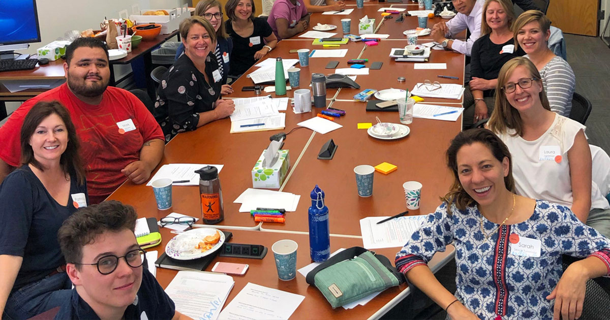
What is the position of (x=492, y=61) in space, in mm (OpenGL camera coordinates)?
(1336, 701, -3732)

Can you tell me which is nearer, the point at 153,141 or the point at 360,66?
the point at 153,141

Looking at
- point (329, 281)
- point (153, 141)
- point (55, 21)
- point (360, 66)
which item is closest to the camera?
point (329, 281)

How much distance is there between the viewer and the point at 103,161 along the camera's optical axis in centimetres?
258

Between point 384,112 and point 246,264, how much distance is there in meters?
1.62

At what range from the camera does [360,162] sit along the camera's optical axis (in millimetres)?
2459

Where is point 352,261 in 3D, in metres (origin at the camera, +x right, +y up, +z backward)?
(0.15, -0.33, -1.69)

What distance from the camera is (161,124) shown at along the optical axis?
3229 mm

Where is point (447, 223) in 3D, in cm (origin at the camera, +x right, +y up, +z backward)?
(48, -21, -177)

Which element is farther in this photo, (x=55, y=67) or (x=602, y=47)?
(x=602, y=47)

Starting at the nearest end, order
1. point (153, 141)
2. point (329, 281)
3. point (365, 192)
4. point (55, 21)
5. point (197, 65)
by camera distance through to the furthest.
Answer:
point (329, 281), point (365, 192), point (153, 141), point (197, 65), point (55, 21)

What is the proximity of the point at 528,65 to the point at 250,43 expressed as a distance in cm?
282

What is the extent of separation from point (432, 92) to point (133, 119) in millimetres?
1812

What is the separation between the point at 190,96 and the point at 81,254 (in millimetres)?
1828

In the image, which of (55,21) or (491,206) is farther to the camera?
(55,21)

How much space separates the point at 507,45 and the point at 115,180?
273cm

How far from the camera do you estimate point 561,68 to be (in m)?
2.81

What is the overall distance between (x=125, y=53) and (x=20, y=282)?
281 cm

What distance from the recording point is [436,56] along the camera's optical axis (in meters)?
4.14

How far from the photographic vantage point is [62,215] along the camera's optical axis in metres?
1.93

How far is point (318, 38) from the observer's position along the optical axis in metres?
4.88

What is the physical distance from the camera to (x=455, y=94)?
129 inches

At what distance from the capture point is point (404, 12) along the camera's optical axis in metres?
5.72
